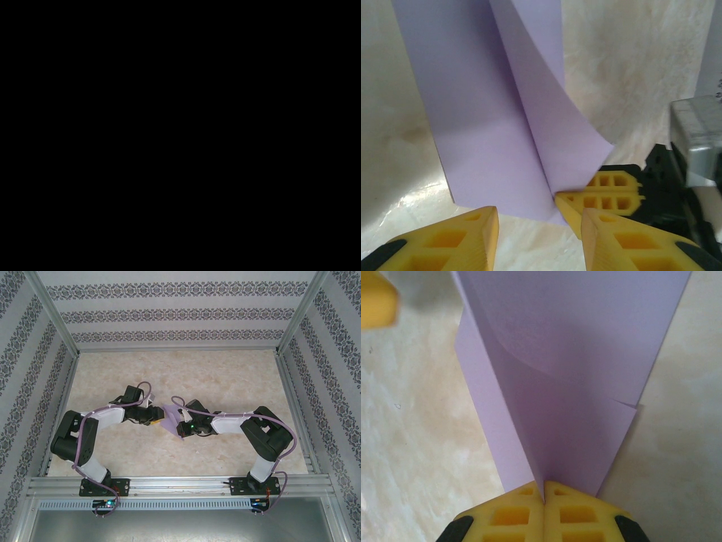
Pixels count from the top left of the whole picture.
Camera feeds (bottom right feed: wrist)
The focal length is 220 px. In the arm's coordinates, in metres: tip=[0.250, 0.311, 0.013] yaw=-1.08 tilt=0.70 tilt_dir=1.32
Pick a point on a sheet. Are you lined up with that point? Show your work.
Sheet: at (576, 355)
Spot straight below the gripper: (545, 491)
Offset right in the image ≈ 0.015 m
Offset up in the image ≈ 0.056 m
Image right, in the arm's axes = (cos(yaw), sin(yaw)) = (cos(-1.08), sin(-1.08)) = (0.471, -0.882)
Image up, in the arm's axes = (-sin(yaw), cos(yaw)) = (0.882, 0.471)
Move = offset right × image right + offset up × image up = 0.015 × (0.471, -0.882) + 0.056 × (0.882, 0.471) = (0.056, 0.013) m
New position = tip + move = (0.250, 0.311) + (0.056, 0.013) = (0.306, 0.324) m
Length of the move = √(0.056² + 0.013²) = 0.057 m
Lined up (within 0.02 m)? 0.057 ≥ 0.02, so no
